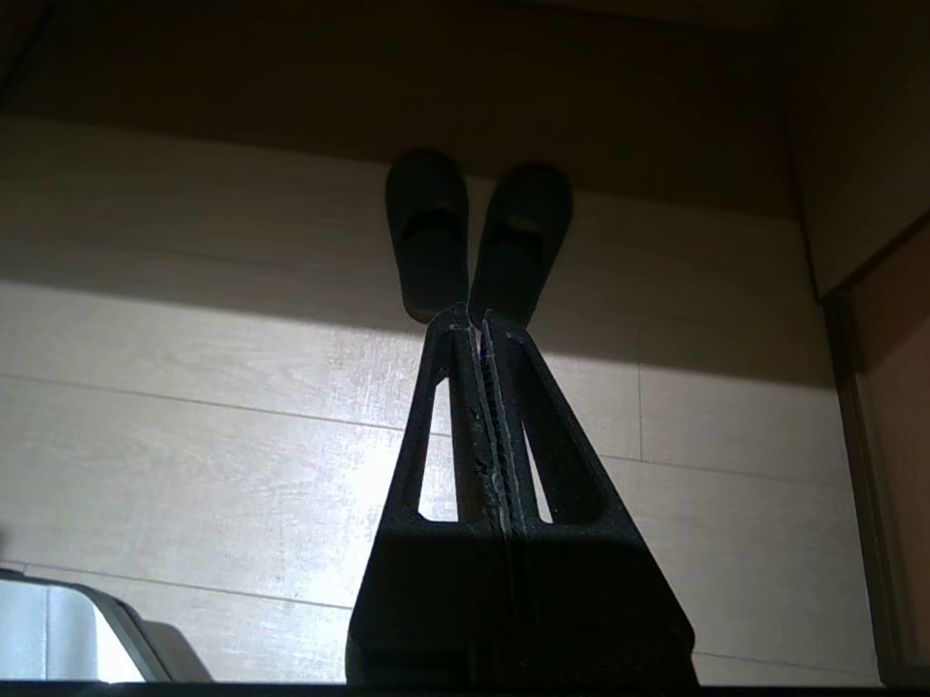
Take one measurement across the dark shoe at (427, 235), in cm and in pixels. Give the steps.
Actual span: about 9.6 cm
Opposite edges: (392, 241), (466, 229)
Span in pixels = sqrt((466 - 392)^2 + (241 - 229)^2) = 75 px
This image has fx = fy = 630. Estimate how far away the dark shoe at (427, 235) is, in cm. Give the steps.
Distance from the camera = focal length * actual span / span in pixels = 630 * 9.6 / 75 = 80.6 cm
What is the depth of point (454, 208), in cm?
80.0
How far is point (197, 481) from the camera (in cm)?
67.2
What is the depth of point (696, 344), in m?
0.78
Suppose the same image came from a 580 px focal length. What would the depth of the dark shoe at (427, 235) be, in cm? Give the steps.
Distance from the camera = focal length * actual span / span in pixels = 580 * 9.6 / 75 = 74.2 cm
